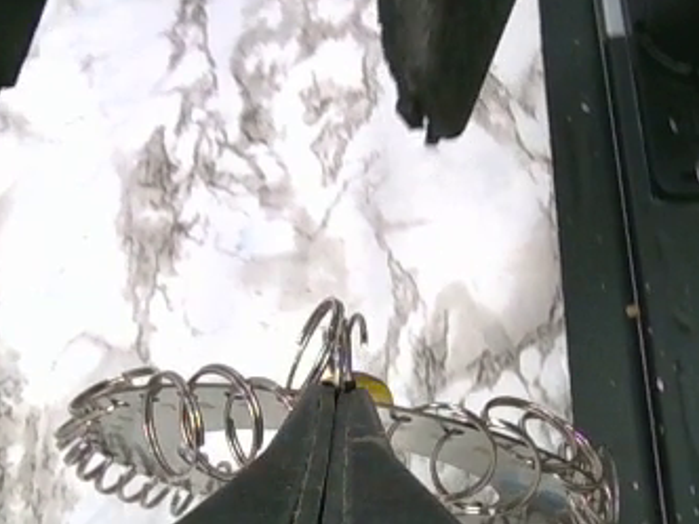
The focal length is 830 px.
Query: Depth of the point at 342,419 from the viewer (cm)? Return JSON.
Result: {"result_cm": 12.5}
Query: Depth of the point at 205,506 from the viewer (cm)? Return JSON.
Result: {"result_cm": 9.0}
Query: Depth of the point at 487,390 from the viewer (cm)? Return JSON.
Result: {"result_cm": 36.5}
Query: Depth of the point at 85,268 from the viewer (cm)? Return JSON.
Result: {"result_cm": 41.1}
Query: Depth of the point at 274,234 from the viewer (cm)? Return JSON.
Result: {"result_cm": 41.3}
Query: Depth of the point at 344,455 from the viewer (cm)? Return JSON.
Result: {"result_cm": 10.7}
